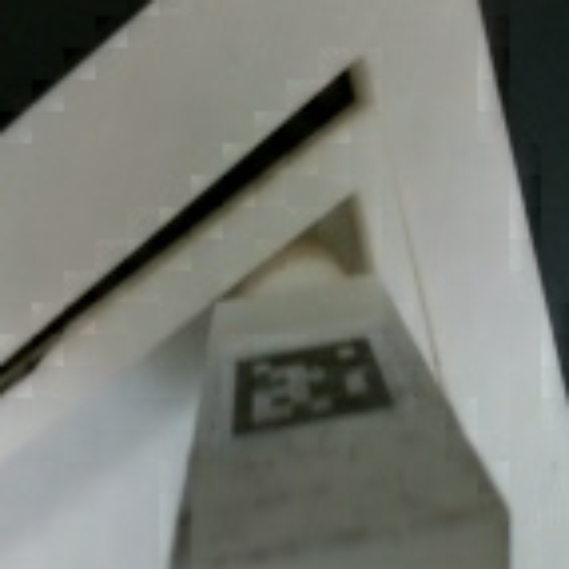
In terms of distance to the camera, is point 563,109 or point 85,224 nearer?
point 85,224

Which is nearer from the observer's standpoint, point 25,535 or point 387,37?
point 387,37

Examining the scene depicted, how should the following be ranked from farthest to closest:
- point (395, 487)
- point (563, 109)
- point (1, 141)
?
point (563, 109)
point (1, 141)
point (395, 487)

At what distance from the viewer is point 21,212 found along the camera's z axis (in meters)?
0.11

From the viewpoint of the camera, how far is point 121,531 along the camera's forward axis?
146 millimetres

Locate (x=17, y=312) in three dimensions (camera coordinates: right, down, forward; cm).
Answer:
(-4.8, 0.3, 11.3)

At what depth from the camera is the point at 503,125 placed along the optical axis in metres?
0.11

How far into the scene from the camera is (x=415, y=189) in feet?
0.38

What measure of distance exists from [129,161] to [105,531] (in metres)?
0.06

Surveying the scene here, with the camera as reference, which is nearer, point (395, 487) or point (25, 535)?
point (395, 487)

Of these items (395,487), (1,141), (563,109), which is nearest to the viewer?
(395,487)

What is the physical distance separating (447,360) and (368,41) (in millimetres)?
37

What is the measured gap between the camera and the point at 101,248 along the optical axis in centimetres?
11.3

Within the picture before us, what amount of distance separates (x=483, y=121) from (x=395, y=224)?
19 millimetres

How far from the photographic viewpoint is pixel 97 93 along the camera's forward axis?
4.32 inches

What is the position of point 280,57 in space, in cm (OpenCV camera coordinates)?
(-0.1, -2.2, 11.1)

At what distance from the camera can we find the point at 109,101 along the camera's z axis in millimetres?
110

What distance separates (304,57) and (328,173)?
0.01 meters

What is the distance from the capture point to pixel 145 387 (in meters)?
0.14

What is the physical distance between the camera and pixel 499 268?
0.12 metres

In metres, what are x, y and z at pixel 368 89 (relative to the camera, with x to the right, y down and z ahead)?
(0.015, -0.020, 0.113)

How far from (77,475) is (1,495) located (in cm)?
1.7

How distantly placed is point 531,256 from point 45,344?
9.1 centimetres
